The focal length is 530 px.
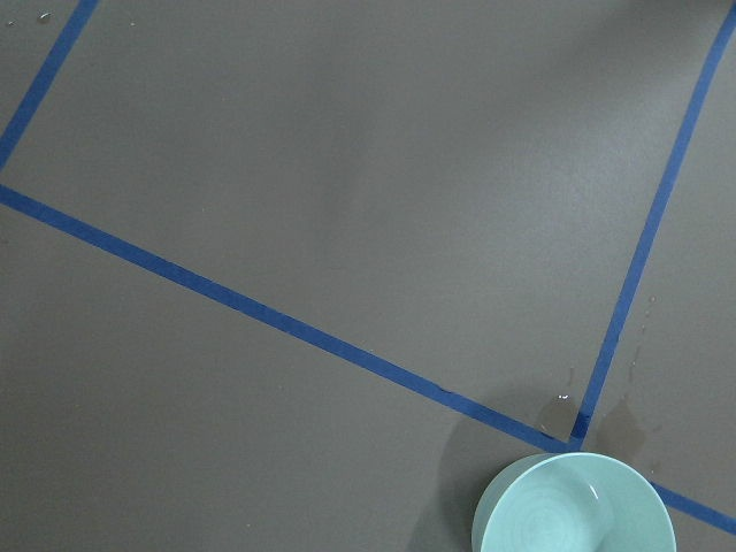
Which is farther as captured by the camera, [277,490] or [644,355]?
[644,355]

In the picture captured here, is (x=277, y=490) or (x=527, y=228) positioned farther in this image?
(x=527, y=228)

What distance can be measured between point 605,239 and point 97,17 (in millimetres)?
362

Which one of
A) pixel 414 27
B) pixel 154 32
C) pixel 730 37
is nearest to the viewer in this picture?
pixel 154 32

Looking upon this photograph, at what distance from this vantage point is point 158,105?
334 millimetres

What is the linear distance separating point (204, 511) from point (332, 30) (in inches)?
12.37

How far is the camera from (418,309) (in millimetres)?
346

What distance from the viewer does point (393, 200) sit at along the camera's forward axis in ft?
1.15

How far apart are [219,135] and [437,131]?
14.2cm

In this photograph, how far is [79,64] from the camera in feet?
1.08

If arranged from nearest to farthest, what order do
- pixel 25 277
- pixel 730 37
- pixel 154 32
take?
pixel 25 277, pixel 154 32, pixel 730 37

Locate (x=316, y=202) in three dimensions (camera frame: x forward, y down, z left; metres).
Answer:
(0.343, -0.048, 0.033)

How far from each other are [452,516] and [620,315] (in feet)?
0.57

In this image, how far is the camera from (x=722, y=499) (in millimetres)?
364

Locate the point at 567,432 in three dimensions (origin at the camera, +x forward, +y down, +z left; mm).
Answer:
(352, 102, -132)

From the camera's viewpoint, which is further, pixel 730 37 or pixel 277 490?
pixel 730 37

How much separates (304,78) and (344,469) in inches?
9.88

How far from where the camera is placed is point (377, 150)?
0.35 m

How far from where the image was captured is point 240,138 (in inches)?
13.37

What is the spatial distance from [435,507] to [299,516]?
0.09m

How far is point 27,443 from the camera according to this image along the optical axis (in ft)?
1.01

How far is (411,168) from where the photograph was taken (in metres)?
0.35

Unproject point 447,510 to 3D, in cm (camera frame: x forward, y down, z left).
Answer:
(33.7, 14.6, -5.0)
